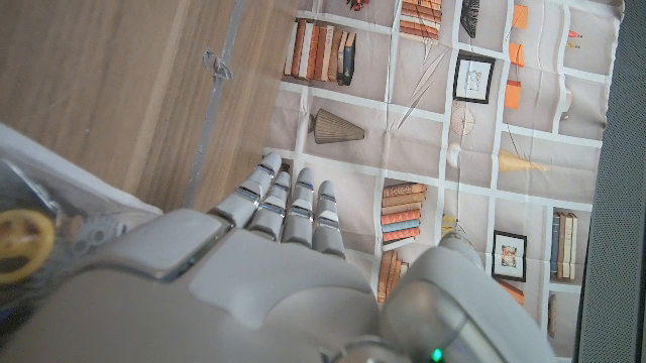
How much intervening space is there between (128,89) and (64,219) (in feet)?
0.287

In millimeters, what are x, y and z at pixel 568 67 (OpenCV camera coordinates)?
(646, -302, 599)

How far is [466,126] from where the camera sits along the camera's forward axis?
0.570 meters

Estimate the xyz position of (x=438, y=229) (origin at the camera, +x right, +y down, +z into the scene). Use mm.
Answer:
(277, 92, 557)

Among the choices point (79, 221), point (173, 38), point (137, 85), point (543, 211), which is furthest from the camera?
point (543, 211)

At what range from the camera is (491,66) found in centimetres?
57.7

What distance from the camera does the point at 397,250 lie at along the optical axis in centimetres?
52.9

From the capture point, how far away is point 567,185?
59.5cm

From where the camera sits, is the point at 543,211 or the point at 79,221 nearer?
the point at 79,221

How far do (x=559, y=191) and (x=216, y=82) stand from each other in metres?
0.820

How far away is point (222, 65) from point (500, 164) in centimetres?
65.5

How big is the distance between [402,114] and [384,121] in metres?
0.050

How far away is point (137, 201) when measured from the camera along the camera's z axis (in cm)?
13.8

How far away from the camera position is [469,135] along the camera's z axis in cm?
57.1

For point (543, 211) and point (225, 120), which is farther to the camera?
point (543, 211)

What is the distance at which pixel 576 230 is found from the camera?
0.595 meters

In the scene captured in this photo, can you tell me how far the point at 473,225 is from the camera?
0.566 meters

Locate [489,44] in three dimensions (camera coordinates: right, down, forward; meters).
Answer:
(0.419, -0.346, 0.580)

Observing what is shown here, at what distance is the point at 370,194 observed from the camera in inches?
21.40

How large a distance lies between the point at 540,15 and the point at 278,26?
0.697m

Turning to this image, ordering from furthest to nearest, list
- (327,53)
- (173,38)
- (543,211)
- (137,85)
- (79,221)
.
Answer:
(543,211), (327,53), (173,38), (137,85), (79,221)

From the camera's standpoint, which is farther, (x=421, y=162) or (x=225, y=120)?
(x=421, y=162)

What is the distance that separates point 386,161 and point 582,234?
565 millimetres
